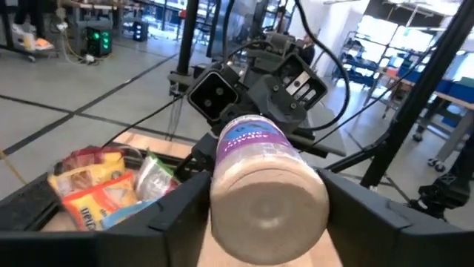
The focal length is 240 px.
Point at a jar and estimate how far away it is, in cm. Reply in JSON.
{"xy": [258, 155], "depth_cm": 9.0}
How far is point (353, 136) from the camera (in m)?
3.510
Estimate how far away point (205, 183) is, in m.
0.094
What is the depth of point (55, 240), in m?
0.035
